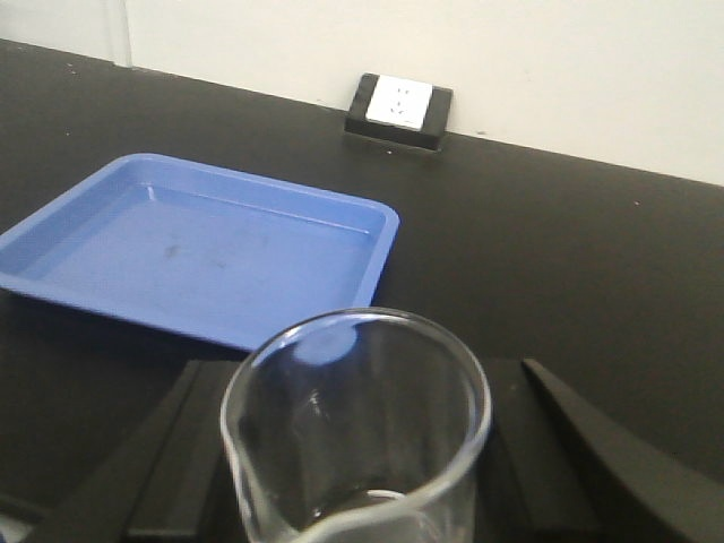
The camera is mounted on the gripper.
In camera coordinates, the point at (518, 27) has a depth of 0.81 meters.
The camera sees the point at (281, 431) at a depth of 0.12 meters.
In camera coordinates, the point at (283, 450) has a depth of 0.11 meters.
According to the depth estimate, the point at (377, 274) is 0.51 meters from the camera.
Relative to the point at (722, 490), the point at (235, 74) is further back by 0.89 meters.
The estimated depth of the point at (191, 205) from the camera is 0.63 meters.
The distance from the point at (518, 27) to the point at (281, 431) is 0.82 meters.
